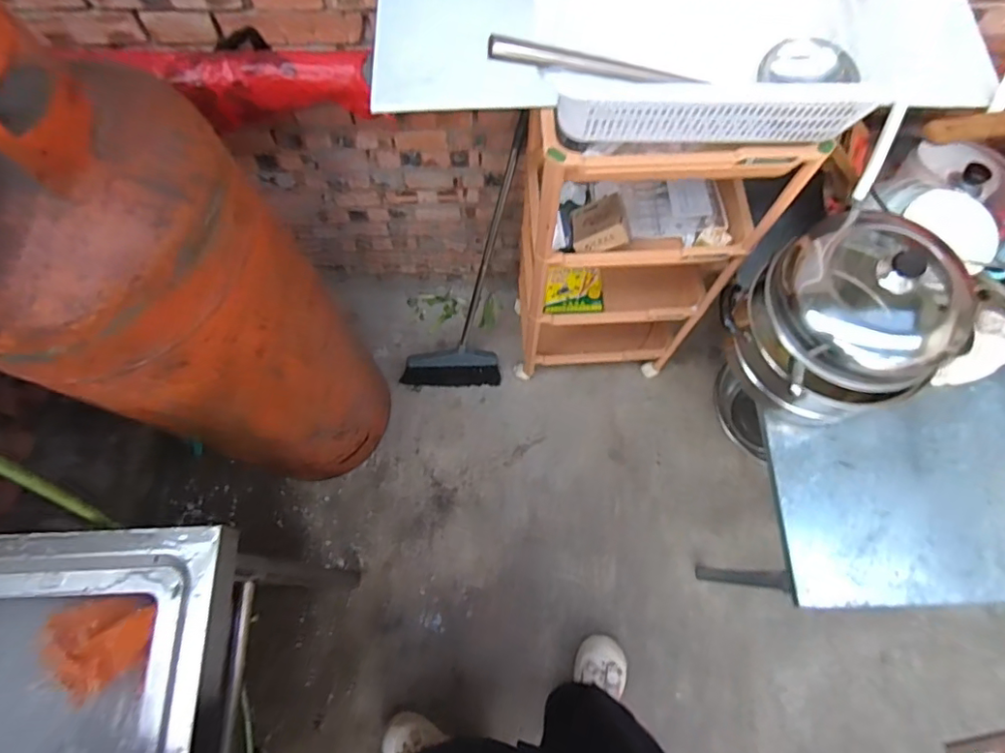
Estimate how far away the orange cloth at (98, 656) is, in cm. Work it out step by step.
Edge pixels: (40, 650), (148, 650)
Physical size ≈ 16.4 cm
Apparent size = 148 - 40 = 108 px
Focal length ≈ 550 px
Depth = focal length · physical size / apparent size = 550 · 16.4 / 108 = 83.5 cm
